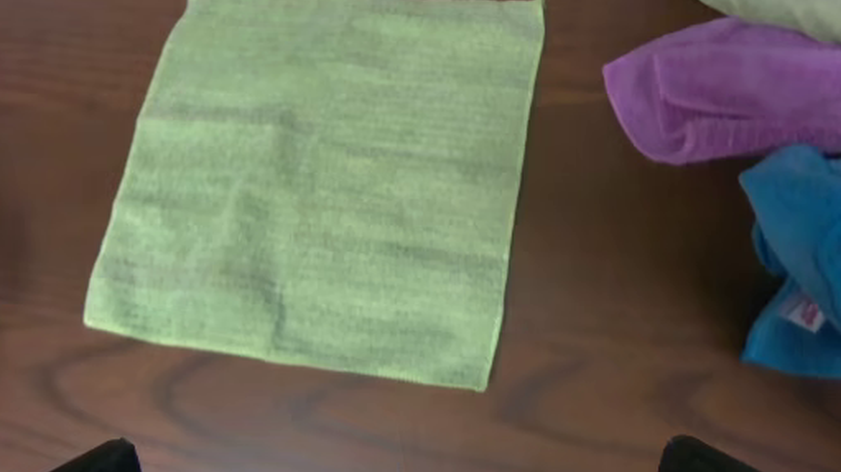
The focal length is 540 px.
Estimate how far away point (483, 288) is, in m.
0.352
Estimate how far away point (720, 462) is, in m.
0.079
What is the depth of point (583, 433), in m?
0.320
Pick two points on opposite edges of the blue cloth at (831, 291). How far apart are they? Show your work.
True span: about 12.2 cm
Opposite edges: (831, 160), (831, 377)
Span in the image = 377 - 160 = 217 px
